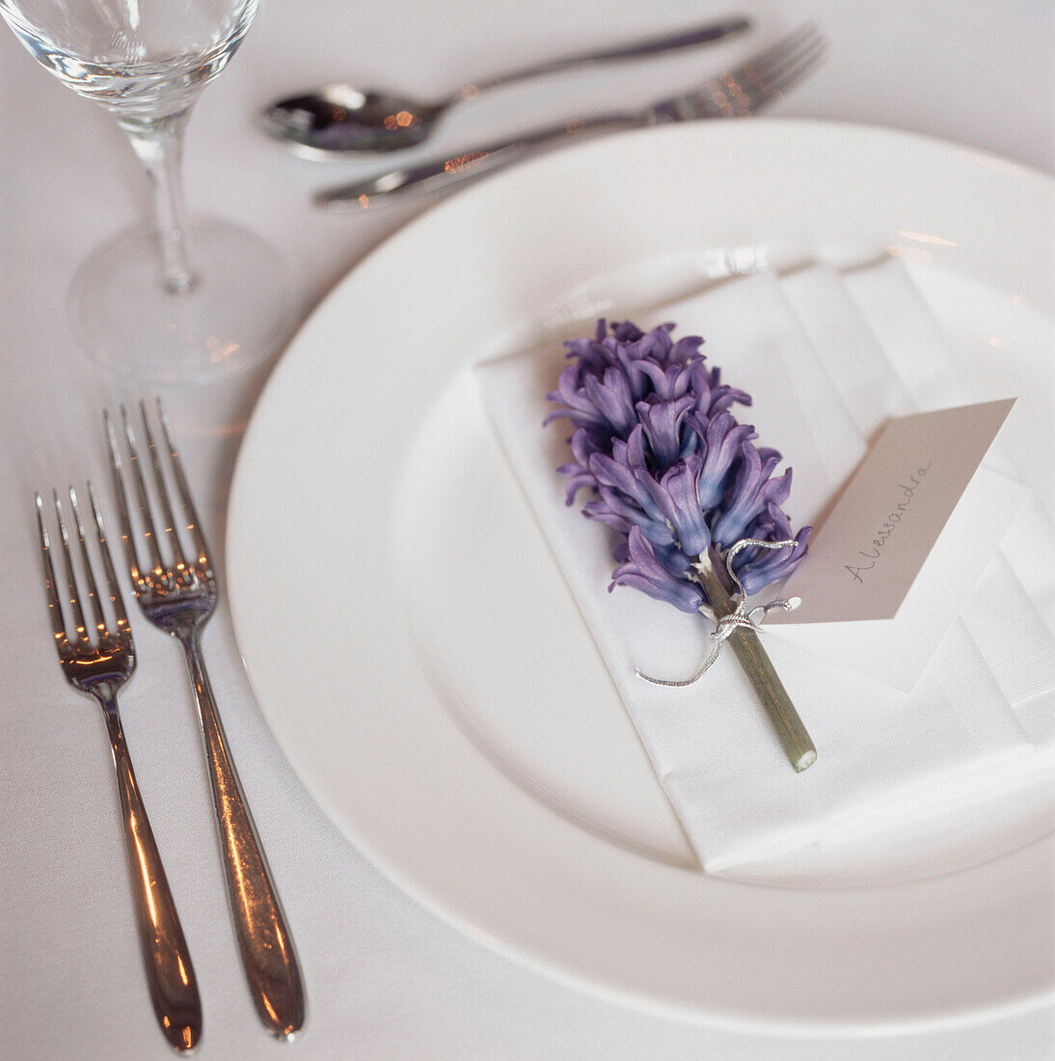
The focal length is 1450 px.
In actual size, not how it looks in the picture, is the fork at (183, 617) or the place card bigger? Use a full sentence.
Comparing the real dimensions of the fork at (183, 617) and the place card, the bigger is the fork.
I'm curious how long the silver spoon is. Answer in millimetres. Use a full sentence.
In the real world, the longest dimension of the silver spoon is about 184 millimeters.
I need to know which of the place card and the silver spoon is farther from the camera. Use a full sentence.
Between the place card and the silver spoon, the object deeper in the scene is the silver spoon.
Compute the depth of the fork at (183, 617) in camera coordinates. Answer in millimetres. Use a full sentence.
As far as I can tell, the fork at (183, 617) is 425 millimeters from the camera.
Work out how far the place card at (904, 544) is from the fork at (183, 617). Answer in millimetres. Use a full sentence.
Between the place card at (904, 544) and the fork at (183, 617), the distance is 208 millimeters.
